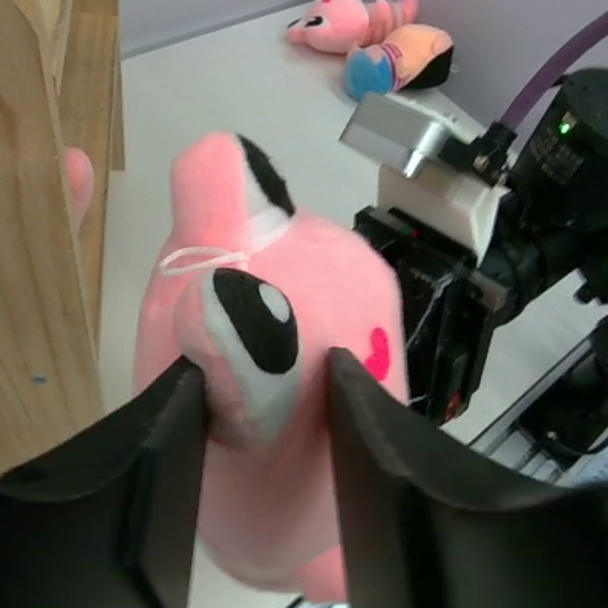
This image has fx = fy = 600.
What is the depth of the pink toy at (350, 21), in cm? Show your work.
Actual size ≈ 18.7 cm
Edge pixels: (297, 21), (412, 21)
Apparent size = 412 - 297 = 115 px
Depth = focal length · actual size / apparent size = 600 · 18.7 / 115 = 97.6 cm
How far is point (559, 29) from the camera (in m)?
0.82
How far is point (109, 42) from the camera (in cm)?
57.2
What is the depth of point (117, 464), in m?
0.08
